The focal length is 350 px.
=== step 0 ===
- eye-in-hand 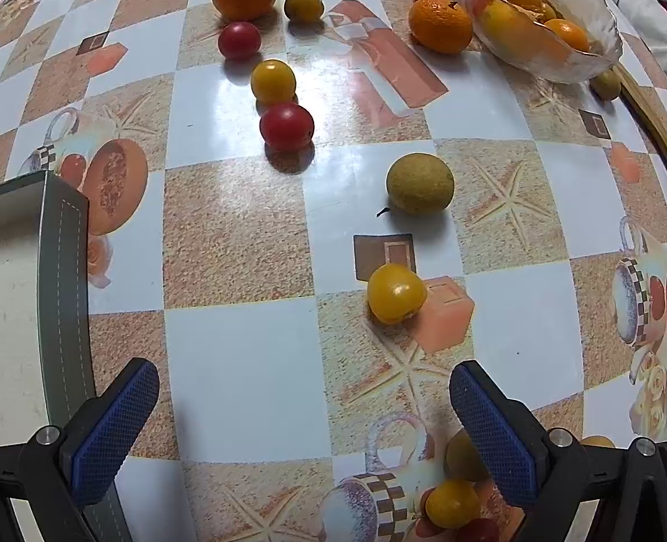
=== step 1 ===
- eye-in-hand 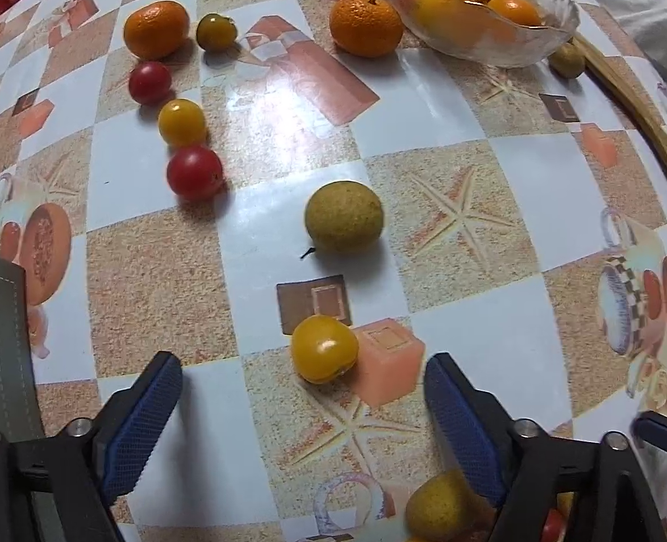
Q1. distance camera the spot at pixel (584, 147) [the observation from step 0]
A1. ~162 millimeters

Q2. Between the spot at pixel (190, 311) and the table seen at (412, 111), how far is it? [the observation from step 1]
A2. ~130 millimeters

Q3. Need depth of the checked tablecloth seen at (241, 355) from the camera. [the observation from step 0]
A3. ~133 millimeters

